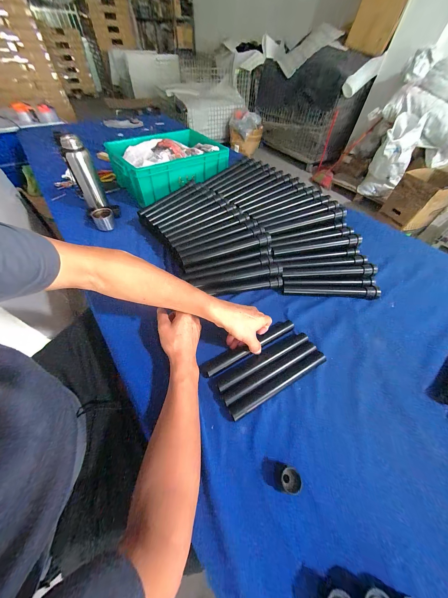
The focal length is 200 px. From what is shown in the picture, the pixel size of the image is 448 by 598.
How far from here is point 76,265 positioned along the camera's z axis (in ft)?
0.949

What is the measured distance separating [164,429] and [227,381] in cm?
13.0

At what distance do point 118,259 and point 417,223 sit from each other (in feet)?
7.232

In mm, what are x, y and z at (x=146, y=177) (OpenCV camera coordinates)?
(-261, -407, 662)

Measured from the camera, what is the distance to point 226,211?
0.611m

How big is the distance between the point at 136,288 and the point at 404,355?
0.572 metres

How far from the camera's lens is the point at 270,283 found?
52.1 cm

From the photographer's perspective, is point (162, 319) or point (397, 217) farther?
point (397, 217)

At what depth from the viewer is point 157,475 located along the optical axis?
0.246 m

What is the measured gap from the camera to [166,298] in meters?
0.344

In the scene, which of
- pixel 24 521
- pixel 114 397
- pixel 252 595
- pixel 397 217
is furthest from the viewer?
pixel 397 217

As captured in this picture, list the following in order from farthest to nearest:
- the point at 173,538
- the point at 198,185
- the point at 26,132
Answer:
the point at 26,132, the point at 198,185, the point at 173,538

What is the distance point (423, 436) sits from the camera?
0.339 meters

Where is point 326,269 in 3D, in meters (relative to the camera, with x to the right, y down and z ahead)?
(0.274, -0.078, 0.526)

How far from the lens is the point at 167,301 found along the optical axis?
1.148 ft

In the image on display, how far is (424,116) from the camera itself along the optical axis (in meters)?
1.660

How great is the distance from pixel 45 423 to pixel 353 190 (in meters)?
2.751

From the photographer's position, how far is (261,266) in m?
0.520

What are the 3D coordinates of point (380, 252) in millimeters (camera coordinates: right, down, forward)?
(480, -142, 605)

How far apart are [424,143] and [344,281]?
2327mm

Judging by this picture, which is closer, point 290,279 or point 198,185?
point 290,279

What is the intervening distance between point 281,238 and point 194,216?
0.271 metres

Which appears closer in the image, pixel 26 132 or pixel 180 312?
pixel 180 312
